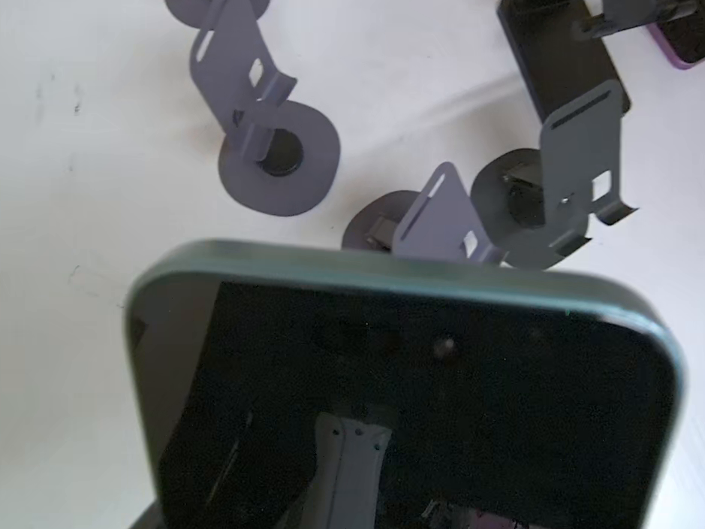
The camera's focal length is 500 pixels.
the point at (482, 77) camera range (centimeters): 38
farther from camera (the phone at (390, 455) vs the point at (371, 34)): point at (371, 34)
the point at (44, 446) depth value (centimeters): 32
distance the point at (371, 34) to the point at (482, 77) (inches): 4
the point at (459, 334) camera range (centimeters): 6
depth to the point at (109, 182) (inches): 14
